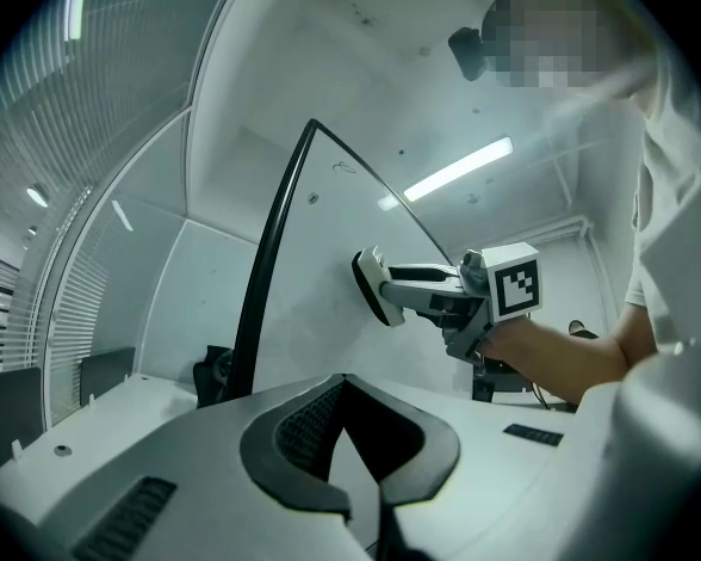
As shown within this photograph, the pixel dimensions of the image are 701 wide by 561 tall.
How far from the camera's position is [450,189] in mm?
1978

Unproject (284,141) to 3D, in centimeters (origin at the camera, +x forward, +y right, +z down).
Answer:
(201.2, -88.3, -190.9)

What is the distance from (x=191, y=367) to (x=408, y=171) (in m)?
3.52

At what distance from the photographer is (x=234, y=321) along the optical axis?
64.09 inches

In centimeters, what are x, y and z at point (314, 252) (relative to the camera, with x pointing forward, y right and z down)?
(23.1, -4.8, -3.7)

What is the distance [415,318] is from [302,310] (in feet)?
0.98

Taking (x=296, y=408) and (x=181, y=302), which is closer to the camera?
(x=296, y=408)

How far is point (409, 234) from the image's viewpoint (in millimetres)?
488

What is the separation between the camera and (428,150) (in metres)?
2.00

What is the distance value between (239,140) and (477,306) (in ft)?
9.73

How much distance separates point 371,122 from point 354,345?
2.51m

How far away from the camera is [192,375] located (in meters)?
1.19

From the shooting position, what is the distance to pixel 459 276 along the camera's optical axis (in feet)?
0.73

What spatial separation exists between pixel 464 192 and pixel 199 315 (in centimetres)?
328.0

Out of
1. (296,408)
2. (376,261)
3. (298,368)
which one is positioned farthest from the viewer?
(376,261)

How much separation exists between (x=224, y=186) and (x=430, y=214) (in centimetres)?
273.6

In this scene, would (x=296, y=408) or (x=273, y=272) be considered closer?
(x=296, y=408)

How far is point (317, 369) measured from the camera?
19.7cm

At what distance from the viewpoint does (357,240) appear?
0.999ft

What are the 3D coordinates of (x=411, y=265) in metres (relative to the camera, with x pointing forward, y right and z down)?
(0.275, 0.096, -0.024)

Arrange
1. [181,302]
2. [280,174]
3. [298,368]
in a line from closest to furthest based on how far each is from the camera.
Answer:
[298,368] → [181,302] → [280,174]

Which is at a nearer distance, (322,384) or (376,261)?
(322,384)

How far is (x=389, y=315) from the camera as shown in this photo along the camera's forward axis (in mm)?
244
